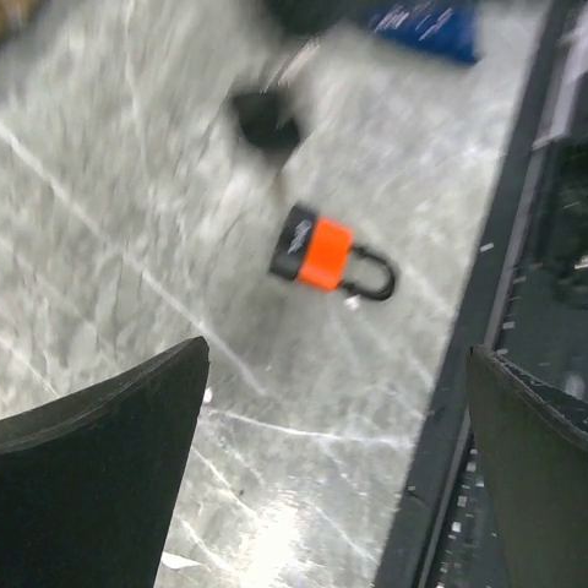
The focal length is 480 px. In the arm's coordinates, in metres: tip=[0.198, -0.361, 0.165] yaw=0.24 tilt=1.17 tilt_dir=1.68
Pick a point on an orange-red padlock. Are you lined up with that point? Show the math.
Orange-red padlock: pixel (326, 257)
Going straight down, the gripper lands at: (268, 387)
Error right in the image ≈ 0.027 m
Error up in the image ≈ 0.078 m
Image right, in the arm's axes = (cos(yaw), sin(yaw)) = (cos(0.24), sin(0.24)) = (0.971, 0.238)
Image up, in the arm's axes = (-sin(yaw), cos(yaw)) = (-0.238, 0.971)
Move = error right · image right + error up · image up = 0.027 · (0.971, 0.238) + 0.078 · (-0.238, 0.971) = (0.008, 0.082) m
Goal = tip + move = (0.198, -0.361) + (0.008, 0.082) = (0.206, -0.279) m
Length of the move = √(0.008² + 0.082²) = 0.082 m
Lined up (within 0.02 m)? 0.082 ≥ 0.02, so no
